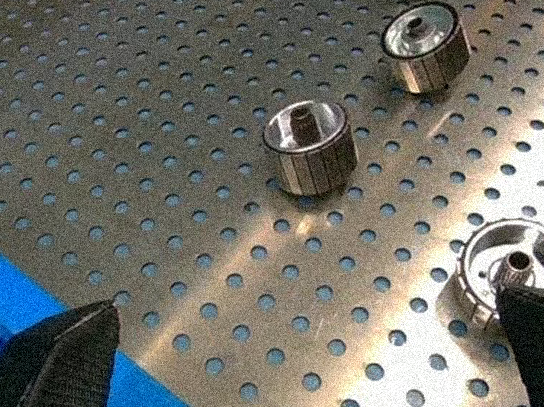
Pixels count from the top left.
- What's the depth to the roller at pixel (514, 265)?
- about 19.7 centimeters
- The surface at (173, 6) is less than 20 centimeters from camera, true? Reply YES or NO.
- NO
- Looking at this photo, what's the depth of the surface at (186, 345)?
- about 20.5 centimeters
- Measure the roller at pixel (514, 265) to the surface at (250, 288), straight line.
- about 9.5 centimeters
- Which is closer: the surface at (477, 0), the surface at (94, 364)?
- the surface at (94, 364)
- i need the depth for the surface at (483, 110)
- about 26.3 centimeters
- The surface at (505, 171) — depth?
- about 24.6 centimeters
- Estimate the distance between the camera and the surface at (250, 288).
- about 21.8 centimeters
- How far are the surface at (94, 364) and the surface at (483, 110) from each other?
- about 22.3 centimeters
